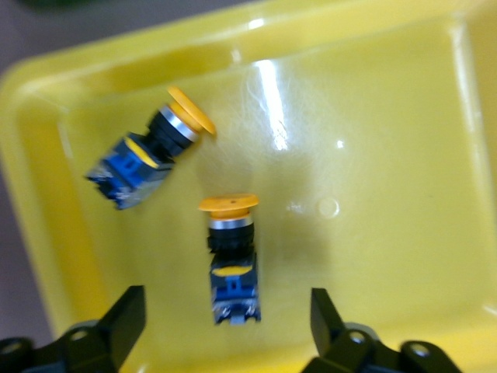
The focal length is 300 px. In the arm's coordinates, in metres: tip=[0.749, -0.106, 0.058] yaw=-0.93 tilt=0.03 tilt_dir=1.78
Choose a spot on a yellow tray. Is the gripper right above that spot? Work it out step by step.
Yellow tray: pixel (352, 109)
Going straight down, the gripper lands at: (233, 282)
Gap right in the image ≈ 0.080 m
Gap up in the image ≈ 0.107 m
Image right, in the arm's axes = (cos(yaw), sin(yaw)) = (cos(-0.93), sin(-0.93)) = (0.598, -0.802)
Image up, in the arm's axes = (-sin(yaw), cos(yaw)) = (0.802, 0.598)
Move = gap right × image right + gap up × image up = 0.080 × (0.598, -0.802) + 0.107 × (0.802, 0.598) = (0.134, 0.000) m
Target = tip + move = (0.749, -0.106) + (0.134, 0.000) = (0.883, -0.106) m
Distance to move = √(0.134² + 0.000²) = 0.134 m
Lined up (within 0.02 m)? 0.134 ≥ 0.02, so no
